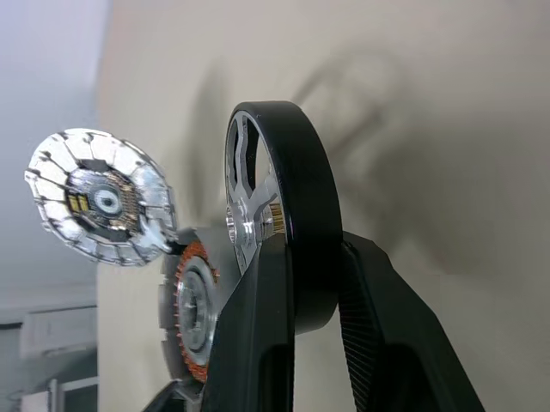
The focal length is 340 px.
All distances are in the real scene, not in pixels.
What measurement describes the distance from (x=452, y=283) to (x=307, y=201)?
5.2 centimetres

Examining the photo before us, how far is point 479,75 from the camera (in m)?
0.09

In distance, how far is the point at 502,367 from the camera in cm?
8.7

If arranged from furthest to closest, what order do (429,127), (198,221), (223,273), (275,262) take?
(198,221) → (223,273) → (429,127) → (275,262)

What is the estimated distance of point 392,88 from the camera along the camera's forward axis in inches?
4.53

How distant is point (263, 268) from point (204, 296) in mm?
117

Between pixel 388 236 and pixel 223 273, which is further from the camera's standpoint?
pixel 223 273

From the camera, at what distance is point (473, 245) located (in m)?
0.09

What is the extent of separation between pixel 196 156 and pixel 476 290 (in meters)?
0.21

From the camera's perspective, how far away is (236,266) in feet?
0.56

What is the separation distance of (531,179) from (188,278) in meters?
0.16

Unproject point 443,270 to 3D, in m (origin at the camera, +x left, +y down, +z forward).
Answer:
(-0.051, 0.018, 0.098)

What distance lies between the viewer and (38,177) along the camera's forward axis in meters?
0.19

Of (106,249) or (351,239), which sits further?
(106,249)

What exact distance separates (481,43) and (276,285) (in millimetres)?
88

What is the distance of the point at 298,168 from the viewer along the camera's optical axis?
0.271ft

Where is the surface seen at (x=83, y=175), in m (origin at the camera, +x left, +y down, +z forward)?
(0.112, -0.020, 0.197)

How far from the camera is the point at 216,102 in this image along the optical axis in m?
0.23

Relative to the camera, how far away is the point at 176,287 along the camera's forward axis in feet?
0.69

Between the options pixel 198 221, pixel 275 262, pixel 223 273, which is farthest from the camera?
pixel 198 221

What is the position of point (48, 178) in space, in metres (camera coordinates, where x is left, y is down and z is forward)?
(0.132, -0.019, 0.194)

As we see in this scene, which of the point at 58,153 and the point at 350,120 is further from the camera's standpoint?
the point at 58,153

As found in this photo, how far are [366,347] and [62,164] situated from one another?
196 millimetres
